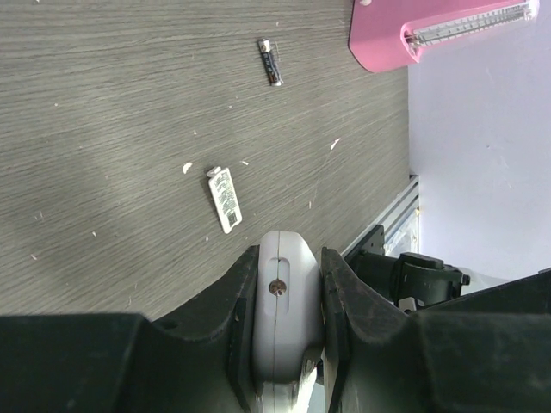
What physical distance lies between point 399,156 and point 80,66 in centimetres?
55.6

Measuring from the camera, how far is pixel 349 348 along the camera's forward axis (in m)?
0.063

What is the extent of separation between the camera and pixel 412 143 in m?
0.711

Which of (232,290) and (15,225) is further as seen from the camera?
(15,225)

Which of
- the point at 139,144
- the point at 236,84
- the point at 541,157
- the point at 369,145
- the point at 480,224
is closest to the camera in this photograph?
the point at 139,144

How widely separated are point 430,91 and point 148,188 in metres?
0.569

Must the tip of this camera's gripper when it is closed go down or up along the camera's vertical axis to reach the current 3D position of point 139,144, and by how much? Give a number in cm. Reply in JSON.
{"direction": "up", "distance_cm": 6.1}

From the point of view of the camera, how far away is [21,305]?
8.29 inches

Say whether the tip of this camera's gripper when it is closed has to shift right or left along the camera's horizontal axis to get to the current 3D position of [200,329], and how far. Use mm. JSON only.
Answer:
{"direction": "left", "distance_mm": 19}

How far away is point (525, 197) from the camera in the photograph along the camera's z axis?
63.7cm

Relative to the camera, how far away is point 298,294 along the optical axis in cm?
10.5

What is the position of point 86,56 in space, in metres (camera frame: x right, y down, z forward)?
(-0.110, -0.088, 0.222)

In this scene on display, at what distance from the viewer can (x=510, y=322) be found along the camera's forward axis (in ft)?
0.107

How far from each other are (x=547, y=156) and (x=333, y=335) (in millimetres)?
683

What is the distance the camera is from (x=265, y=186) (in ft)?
1.204

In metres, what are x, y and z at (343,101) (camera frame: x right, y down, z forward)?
(0.087, -0.135, 0.471)

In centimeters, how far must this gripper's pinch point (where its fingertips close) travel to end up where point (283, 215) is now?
24.9

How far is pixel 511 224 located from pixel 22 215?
0.742 meters

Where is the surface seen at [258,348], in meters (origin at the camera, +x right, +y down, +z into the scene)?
(-0.004, 0.038, 0.098)

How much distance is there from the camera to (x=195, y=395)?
0.185ft

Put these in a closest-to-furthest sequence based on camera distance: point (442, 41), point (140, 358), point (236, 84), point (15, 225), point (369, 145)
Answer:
point (140, 358) → point (15, 225) → point (236, 84) → point (442, 41) → point (369, 145)

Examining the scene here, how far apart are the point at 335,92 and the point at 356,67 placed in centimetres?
7.0

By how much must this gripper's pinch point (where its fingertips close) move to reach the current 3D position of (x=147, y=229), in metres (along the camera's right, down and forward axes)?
(-0.095, -0.003, 0.119)

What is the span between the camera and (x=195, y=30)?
0.920ft

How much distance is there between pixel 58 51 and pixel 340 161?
1.127ft

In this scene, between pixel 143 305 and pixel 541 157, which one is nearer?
pixel 143 305
